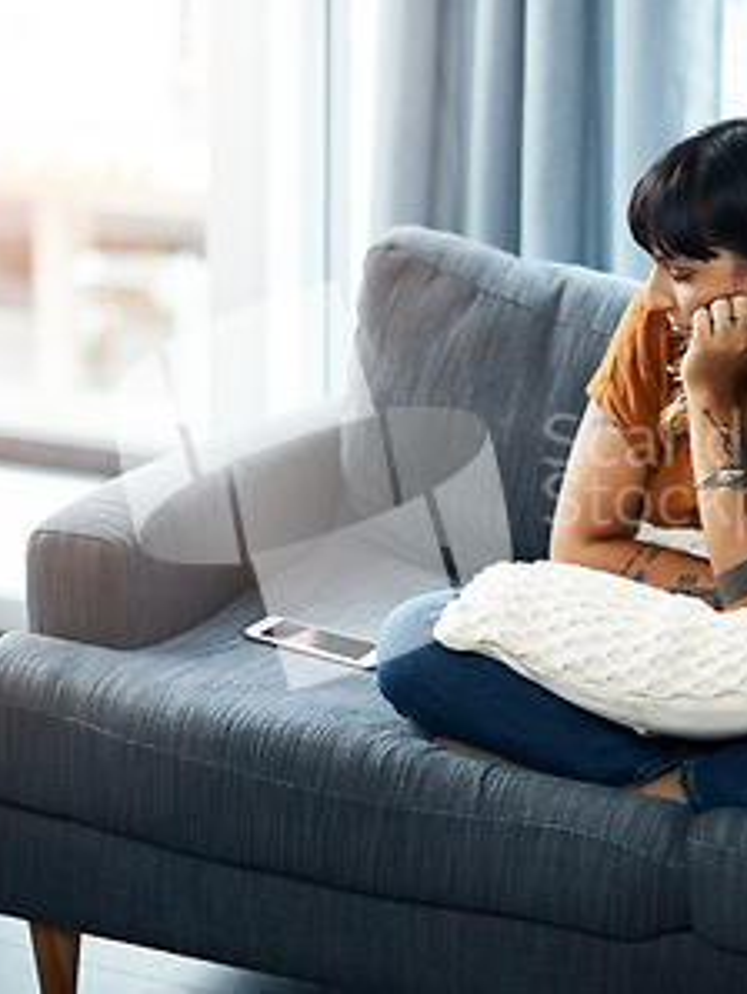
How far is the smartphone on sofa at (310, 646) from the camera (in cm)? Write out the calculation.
Edge pixels: (249, 625), (376, 659)
Actual size ≈ 16.3 cm
Size in pixels = √((376 − 249)² + (659 − 625)²) = 131 px
Focal length ≈ 1900 px
Distance from the camera = focal length × actual size / size in pixels = 1900 × 16.3 / 131 = 236.4 cm
